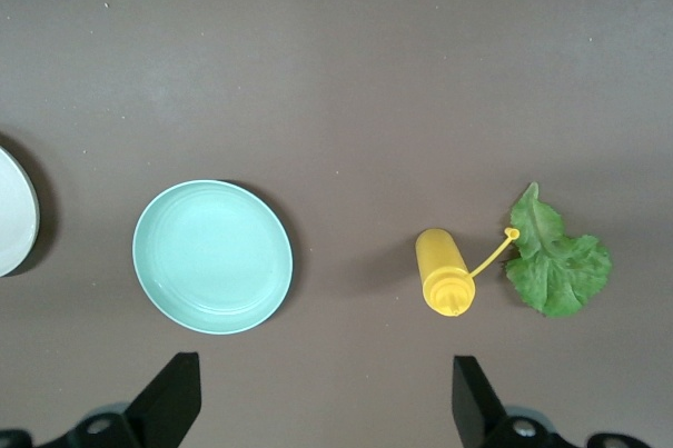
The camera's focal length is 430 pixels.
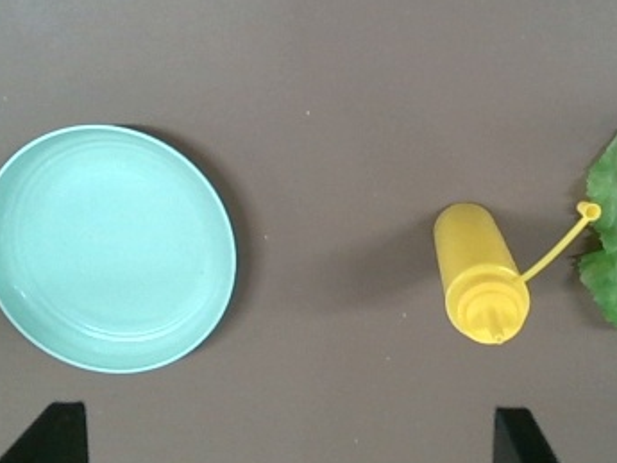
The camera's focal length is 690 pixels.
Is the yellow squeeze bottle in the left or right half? right
